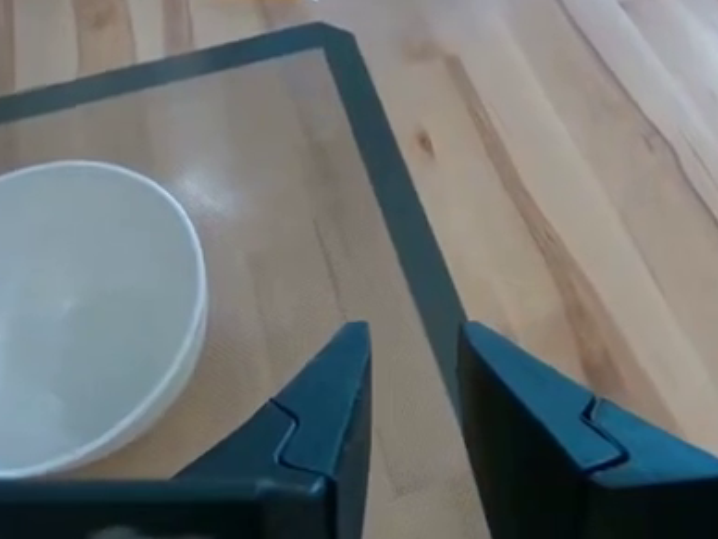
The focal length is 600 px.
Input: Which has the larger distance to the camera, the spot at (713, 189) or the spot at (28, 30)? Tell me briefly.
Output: Farther: the spot at (28, 30)
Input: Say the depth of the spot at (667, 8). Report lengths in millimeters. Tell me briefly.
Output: Around 430mm.
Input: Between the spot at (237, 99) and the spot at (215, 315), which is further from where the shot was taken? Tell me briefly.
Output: Probably the spot at (237, 99).
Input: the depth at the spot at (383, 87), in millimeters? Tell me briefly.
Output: Estimated at 408mm.
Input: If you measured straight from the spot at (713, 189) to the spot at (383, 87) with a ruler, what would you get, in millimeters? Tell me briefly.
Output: Looks like 219mm.
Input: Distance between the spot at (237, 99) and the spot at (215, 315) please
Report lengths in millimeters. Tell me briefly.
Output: The distance is about 158mm.
